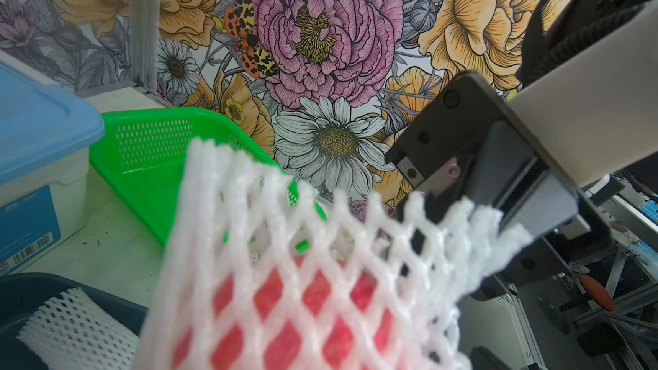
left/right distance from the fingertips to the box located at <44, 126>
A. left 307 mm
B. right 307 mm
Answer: A
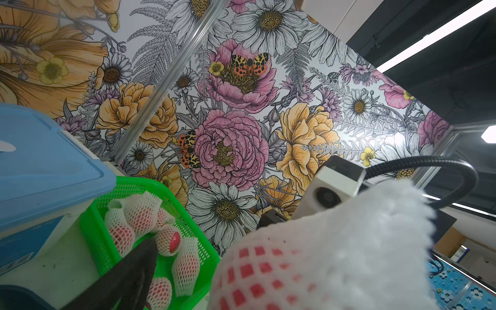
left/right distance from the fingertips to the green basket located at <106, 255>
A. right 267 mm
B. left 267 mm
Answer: B
